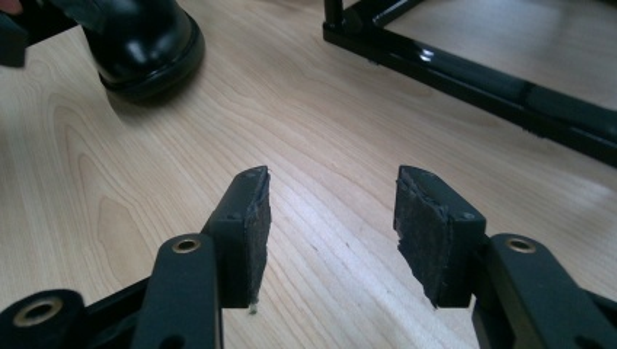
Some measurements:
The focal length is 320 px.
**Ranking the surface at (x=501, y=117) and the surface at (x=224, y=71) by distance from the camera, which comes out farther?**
the surface at (x=224, y=71)

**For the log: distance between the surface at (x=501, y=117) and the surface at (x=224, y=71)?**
22.6 cm

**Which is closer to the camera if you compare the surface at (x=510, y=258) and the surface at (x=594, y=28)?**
the surface at (x=510, y=258)

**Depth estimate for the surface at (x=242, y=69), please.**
28.8 cm

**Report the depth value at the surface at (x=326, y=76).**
26.2 cm

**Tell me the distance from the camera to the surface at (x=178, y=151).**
23.3 cm

